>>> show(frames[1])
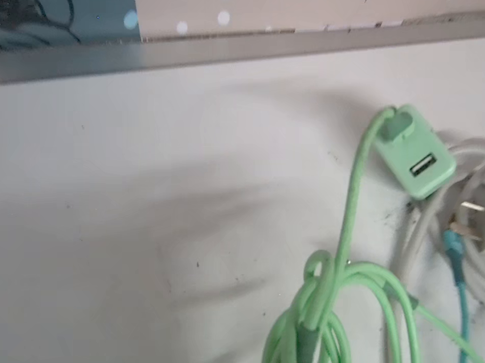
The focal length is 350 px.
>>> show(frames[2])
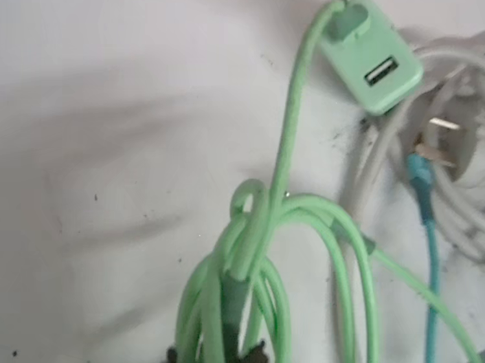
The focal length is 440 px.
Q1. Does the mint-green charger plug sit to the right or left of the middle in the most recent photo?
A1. right

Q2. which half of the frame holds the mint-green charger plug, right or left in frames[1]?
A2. right

